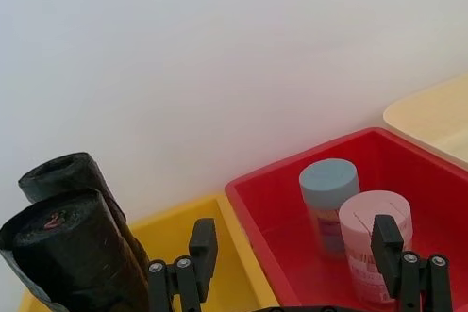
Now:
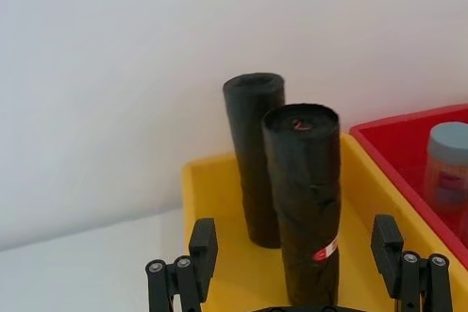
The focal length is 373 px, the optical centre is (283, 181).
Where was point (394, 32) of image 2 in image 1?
[252, 77]
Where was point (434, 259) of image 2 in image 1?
on the gripper
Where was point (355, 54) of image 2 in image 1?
[213, 107]
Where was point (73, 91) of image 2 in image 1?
out of view
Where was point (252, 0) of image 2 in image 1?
[71, 75]
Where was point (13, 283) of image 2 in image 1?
out of view
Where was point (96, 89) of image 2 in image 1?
out of view
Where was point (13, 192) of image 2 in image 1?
out of view
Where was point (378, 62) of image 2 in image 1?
[244, 110]
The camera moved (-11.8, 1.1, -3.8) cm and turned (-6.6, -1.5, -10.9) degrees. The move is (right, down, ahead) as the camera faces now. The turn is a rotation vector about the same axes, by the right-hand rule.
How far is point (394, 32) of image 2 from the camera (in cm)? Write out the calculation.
Match in image 1: (252, 77)
Lens distortion: small
Without the rotation = (252, 77) rotated by (6.6, 1.5, 10.9) degrees = (286, 26)
Disparity in x = 286 - 394 = -108 px
Pixels from centre = 286 - 283 = 3 px
Depth = (focal length * move right - pixels from centre * move ahead) / disparity = (373 * (-11.8) - 3 * (-3.8)) / (-108) = (-4401.4 - (-11.4)) / (-108) = -4390 / (-108) = 40.6 cm
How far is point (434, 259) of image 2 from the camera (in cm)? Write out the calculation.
Match in image 1: it moves with the camera, so can't triangulate
Depth by eye: about 14.6 cm
